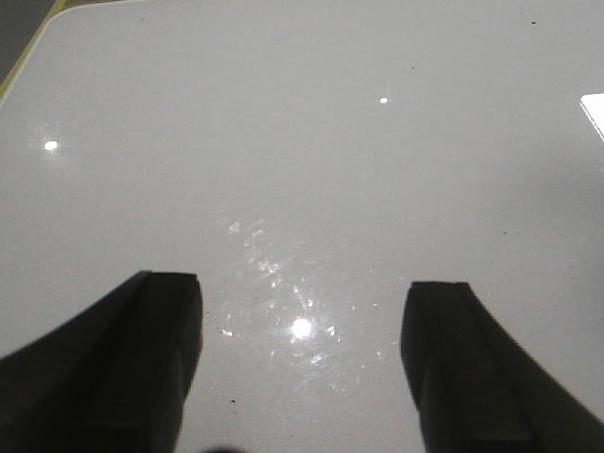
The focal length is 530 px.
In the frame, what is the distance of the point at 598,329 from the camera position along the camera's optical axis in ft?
1.170

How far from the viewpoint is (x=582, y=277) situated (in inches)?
15.07

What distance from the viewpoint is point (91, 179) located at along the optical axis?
19.94 inches

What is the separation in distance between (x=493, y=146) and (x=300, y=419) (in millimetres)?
296

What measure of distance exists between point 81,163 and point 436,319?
0.498 m

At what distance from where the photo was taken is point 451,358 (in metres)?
0.089

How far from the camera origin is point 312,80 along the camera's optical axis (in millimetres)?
579

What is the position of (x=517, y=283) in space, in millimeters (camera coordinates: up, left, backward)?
(-40, -155, -385)

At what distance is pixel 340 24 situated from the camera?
0.652m

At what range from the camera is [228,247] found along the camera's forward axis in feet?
1.429

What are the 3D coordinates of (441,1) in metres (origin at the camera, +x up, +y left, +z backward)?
(0.288, -0.179, -0.662)

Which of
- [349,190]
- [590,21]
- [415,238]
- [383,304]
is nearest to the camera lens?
[383,304]

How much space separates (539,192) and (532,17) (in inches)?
11.52

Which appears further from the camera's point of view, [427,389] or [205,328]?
[205,328]

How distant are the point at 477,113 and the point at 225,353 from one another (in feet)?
1.078

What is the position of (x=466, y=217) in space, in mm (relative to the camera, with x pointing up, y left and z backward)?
(8, -134, -430)

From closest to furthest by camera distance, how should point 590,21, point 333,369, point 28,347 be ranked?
point 28,347 → point 333,369 → point 590,21

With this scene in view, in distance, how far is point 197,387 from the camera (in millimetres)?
361

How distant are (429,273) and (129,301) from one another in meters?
0.327

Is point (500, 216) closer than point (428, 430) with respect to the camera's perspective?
No

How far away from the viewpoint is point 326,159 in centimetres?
49.2

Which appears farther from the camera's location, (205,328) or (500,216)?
(500,216)
